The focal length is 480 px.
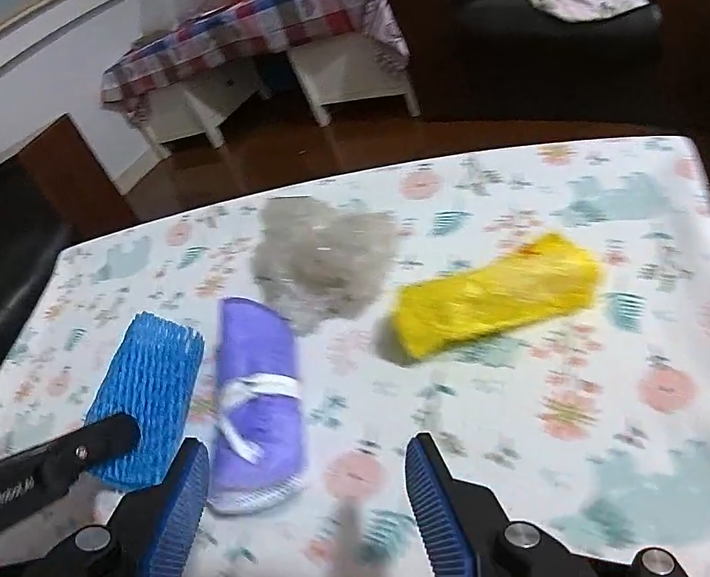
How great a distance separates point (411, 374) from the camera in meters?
0.200

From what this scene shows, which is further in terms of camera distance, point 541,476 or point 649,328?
point 649,328

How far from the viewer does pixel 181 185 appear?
68.37 inches

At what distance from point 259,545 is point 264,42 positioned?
5.074 ft

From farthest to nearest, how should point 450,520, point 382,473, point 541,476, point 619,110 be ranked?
point 619,110, point 382,473, point 541,476, point 450,520

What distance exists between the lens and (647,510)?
125 mm

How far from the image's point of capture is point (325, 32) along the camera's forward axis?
1.299 meters

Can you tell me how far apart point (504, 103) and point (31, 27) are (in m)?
1.754

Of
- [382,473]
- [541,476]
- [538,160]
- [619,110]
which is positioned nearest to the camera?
[541,476]

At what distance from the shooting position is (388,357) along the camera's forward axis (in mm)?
211

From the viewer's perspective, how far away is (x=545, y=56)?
1040 millimetres

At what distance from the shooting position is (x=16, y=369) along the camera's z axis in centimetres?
30.9

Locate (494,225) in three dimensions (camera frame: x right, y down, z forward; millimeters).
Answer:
(75, -34, 248)

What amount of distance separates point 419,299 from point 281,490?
9.5 centimetres

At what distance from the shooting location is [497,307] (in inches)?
7.48

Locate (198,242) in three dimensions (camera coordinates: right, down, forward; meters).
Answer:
(-0.114, -0.034, 0.333)

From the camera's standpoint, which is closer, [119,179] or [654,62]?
[654,62]

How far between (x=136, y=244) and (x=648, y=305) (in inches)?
14.17

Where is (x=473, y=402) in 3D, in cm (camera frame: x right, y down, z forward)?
(4.8, 4.4, 18.1)

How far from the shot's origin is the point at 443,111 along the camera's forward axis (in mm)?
1346

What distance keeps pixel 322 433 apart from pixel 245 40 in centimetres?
154.2

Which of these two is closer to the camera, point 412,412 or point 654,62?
point 412,412

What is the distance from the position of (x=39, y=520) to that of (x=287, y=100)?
2.019 meters
